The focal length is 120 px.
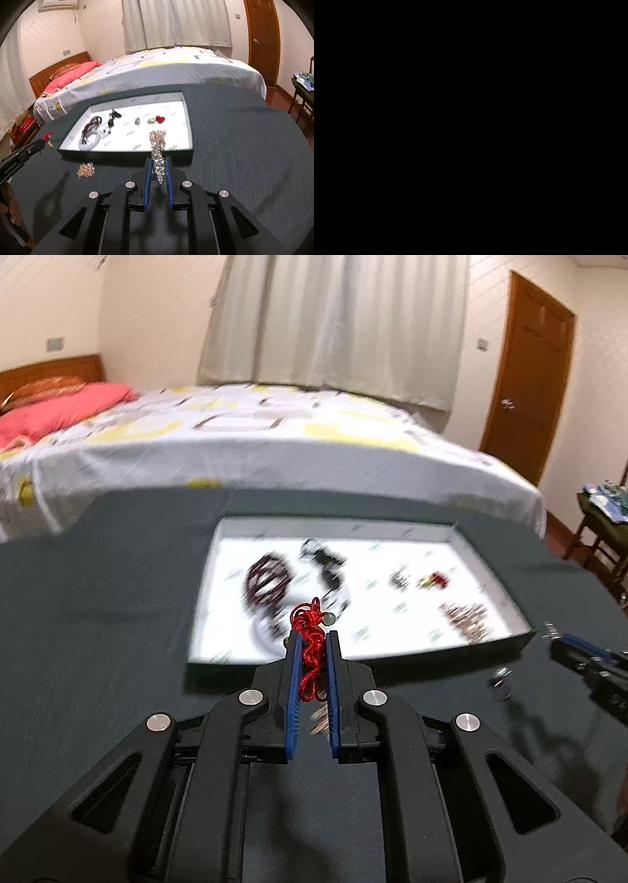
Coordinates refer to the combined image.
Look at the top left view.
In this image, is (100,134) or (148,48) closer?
(100,134)

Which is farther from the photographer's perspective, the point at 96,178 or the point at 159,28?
the point at 159,28

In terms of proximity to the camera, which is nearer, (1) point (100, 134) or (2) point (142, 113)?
(1) point (100, 134)

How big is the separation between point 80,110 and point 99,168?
0.381 metres

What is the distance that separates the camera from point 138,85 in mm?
539

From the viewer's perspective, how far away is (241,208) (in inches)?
1.89

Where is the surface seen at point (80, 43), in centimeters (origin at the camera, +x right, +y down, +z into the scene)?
(-148.8, -167.2, 143.9)

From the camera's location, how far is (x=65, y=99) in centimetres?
67.4

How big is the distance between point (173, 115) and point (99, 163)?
203 mm

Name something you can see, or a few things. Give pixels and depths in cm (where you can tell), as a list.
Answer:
- pale bangle (89,140)
- dark green cloth-covered table (235,147): 19.5 cm

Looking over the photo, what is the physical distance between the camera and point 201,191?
6.9cm

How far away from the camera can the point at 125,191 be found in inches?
2.74

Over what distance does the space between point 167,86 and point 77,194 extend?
480mm

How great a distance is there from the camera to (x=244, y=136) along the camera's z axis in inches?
8.20

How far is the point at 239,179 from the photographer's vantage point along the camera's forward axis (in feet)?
0.488

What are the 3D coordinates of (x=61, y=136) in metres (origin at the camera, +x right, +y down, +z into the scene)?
(-0.348, 0.017, 0.325)

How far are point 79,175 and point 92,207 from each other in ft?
0.659

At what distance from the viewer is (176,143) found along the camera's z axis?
227 millimetres
